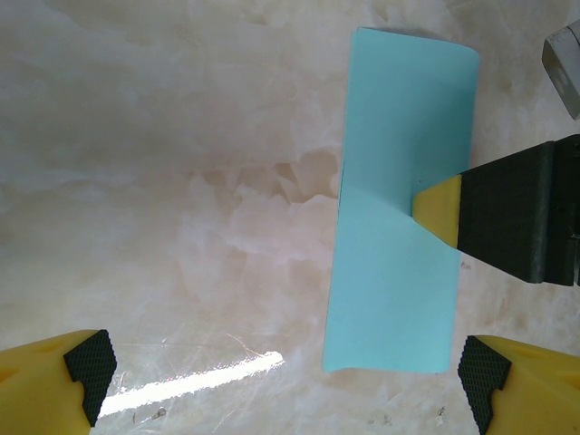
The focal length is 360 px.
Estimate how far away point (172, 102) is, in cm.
14.4
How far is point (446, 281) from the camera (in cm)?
25.8
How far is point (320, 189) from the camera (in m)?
0.189
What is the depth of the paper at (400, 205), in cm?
23.0
